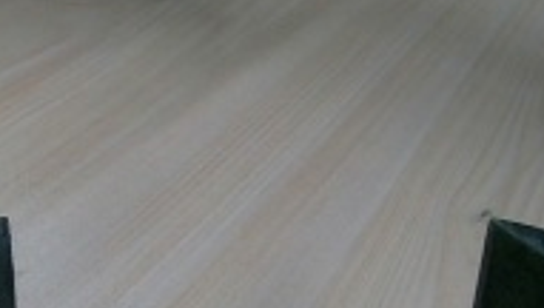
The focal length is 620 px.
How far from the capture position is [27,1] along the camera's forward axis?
0.745 feet

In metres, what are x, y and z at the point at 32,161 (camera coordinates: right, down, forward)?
(-0.071, 0.002, 0.176)

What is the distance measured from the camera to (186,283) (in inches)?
6.56

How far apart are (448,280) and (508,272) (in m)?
0.117

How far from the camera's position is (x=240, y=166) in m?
0.207

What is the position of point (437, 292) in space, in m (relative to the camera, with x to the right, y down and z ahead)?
(0.051, 0.044, 0.199)

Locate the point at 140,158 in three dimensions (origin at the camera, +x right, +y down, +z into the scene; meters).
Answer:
(-0.042, 0.001, 0.193)

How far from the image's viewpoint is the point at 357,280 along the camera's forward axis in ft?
0.624

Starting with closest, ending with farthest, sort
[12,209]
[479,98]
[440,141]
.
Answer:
[12,209] < [440,141] < [479,98]

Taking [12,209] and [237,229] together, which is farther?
[237,229]

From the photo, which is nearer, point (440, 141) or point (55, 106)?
point (55, 106)

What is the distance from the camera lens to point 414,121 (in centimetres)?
26.1

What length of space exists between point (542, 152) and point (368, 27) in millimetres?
94

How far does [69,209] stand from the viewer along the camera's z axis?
0.169 m

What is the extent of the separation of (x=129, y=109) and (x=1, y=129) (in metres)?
0.043

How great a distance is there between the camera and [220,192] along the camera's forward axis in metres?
0.195

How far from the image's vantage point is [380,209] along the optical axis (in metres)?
0.217

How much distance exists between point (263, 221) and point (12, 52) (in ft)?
0.337

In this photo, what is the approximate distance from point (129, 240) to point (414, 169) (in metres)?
0.117

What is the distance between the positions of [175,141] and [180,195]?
23 millimetres

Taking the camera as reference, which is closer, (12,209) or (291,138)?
(12,209)

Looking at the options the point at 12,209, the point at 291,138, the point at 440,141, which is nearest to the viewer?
the point at 12,209

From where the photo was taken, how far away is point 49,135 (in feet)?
0.609
